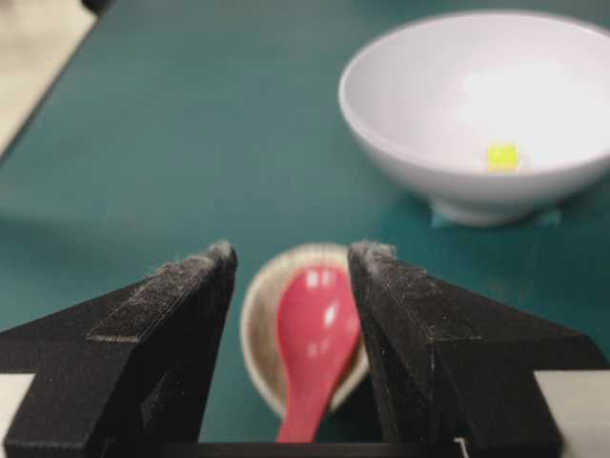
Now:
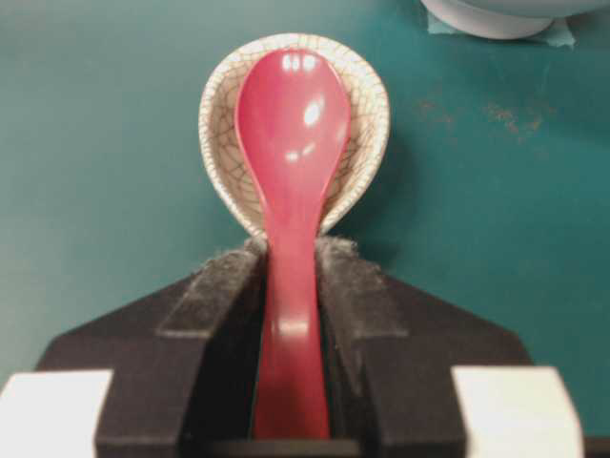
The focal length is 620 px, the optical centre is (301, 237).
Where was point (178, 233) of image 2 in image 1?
[230, 414]
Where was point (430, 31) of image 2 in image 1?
[433, 226]
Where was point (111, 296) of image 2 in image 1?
out of view
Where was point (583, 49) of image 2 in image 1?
[568, 226]
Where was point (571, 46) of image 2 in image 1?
[556, 225]
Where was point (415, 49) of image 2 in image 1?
[421, 241]
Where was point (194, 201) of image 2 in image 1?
[243, 387]
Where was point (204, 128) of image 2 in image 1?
[245, 331]
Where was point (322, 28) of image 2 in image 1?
[346, 232]
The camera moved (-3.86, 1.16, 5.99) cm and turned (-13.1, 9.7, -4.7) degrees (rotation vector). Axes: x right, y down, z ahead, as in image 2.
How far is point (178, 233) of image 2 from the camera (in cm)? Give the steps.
Match in image 1: (230, 414)
Lens distortion: small
With the camera's turn undone = (230, 414) rotated by (13.1, -9.7, 4.7) degrees = (116, 260)
Disparity in x = 116 - 178 = -62 px
Pixels from centre = 116 - 301 = -185 px
Depth = (focal length * move right - pixels from centre * move ahead) / disparity = (620 * (-3.86) - (-185) * 5.99) / (-62) = (-2393.2 - (-1108.15)) / (-62) = -1285.05 / (-62) = 20.7 cm
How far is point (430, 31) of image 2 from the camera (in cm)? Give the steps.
Match in image 1: (433, 226)
Lens distortion: small
With the camera's turn undone = (433, 226) rotated by (13.1, -9.7, 4.7) degrees = (334, 90)
Disparity in x = 334 - 430 = -96 px
Pixels from centre = 334 - 301 = 33 px
Depth = (focal length * move right - pixels from centre * move ahead) / disparity = (620 * (-3.86) - 33 * 5.99) / (-96) = (-2393.2 - 197.67) / (-96) = -2590.87 / (-96) = 27.0 cm
